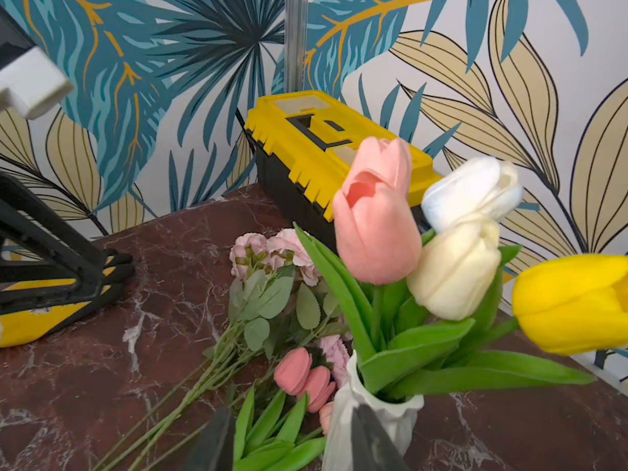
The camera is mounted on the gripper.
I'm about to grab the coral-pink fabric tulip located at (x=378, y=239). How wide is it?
I'd estimate 1.1 in.
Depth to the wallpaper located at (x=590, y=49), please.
Somewhere near 15.2 in.
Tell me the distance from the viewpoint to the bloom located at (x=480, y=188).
Somewhere near 6.0 in.
